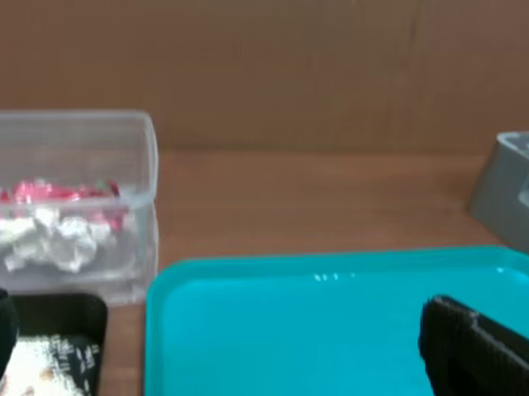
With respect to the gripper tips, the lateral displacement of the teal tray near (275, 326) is 0.05 meters to the right.
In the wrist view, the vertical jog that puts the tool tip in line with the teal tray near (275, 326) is 0.21 meters down.
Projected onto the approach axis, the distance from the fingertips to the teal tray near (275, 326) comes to 0.19 meters.
